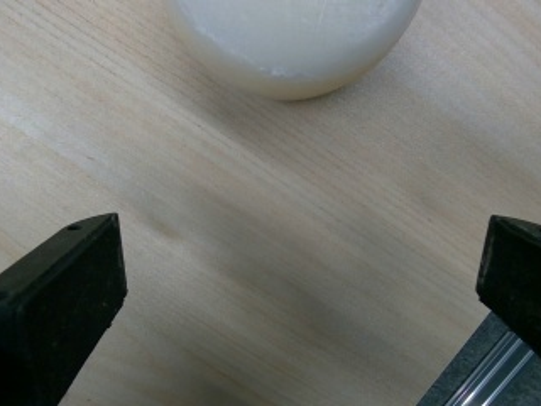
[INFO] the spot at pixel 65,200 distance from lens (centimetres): 12.3
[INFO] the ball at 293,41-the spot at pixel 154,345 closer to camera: ball at 293,41
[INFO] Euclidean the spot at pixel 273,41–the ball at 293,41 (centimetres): 0.5
